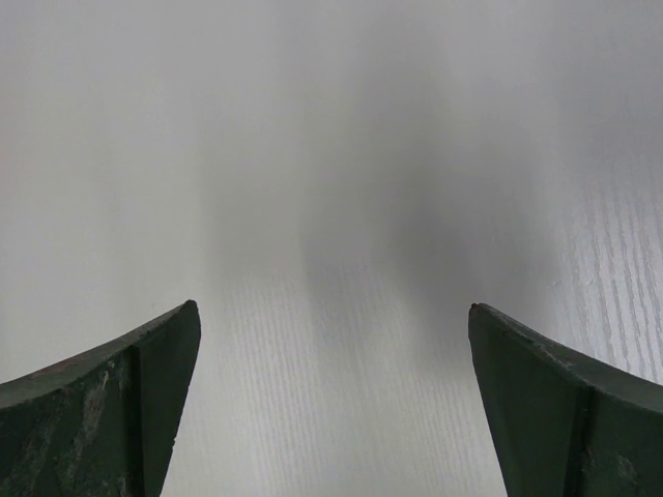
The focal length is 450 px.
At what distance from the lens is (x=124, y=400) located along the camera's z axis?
0.097m

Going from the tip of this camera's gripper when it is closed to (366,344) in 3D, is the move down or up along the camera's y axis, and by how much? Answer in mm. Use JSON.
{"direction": "down", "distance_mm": 22}

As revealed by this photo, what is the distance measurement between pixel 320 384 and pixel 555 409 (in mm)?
138

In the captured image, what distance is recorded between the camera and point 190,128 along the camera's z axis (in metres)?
0.236

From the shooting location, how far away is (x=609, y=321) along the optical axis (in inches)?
6.59

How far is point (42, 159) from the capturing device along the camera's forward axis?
0.277m

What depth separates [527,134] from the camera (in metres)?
0.177

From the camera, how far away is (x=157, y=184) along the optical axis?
24.5 centimetres

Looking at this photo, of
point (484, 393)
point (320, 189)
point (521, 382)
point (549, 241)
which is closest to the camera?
point (521, 382)

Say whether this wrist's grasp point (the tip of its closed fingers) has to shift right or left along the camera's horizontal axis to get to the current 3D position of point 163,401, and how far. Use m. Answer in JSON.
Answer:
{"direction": "left", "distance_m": 0.045}

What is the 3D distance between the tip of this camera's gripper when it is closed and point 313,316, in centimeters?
6.6

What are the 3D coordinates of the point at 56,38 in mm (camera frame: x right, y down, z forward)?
(-164, -125, 270)

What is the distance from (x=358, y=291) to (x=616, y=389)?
133 mm

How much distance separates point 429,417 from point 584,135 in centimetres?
13.2

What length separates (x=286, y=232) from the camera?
217 millimetres

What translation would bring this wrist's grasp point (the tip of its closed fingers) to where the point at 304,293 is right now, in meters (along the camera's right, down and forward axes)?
(-0.014, 0.000, 0.066)

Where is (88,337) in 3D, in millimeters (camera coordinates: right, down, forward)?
(-143, 52, 266)

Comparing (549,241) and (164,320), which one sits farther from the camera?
(549,241)

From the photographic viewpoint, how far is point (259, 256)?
0.223 metres

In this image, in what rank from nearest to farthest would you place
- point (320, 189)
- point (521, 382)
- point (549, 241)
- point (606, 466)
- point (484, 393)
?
1. point (606, 466)
2. point (521, 382)
3. point (484, 393)
4. point (549, 241)
5. point (320, 189)

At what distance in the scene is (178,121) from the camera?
239mm

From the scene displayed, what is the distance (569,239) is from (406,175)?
2.78 inches

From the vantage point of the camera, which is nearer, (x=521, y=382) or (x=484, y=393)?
(x=521, y=382)

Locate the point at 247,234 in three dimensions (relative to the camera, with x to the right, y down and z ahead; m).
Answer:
(-0.042, -0.007, 0.225)

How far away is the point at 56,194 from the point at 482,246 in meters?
0.247

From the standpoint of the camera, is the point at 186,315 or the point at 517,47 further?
the point at 517,47

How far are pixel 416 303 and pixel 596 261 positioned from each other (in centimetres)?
7.2
